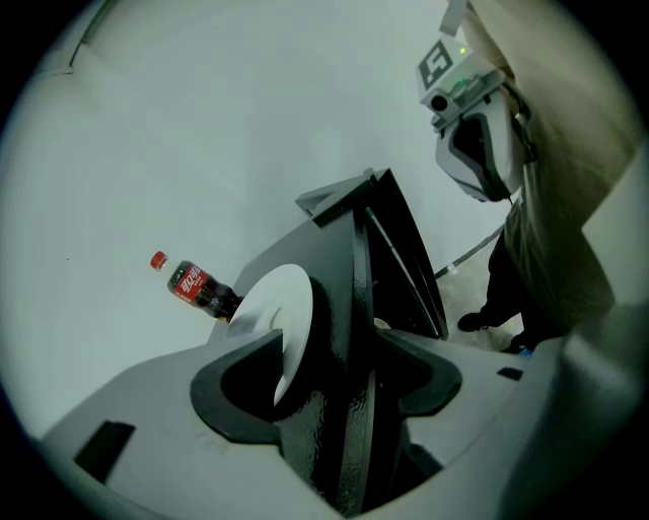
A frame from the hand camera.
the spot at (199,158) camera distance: 37.9 cm
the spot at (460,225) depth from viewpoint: 71.9 cm
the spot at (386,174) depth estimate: 18.8 cm
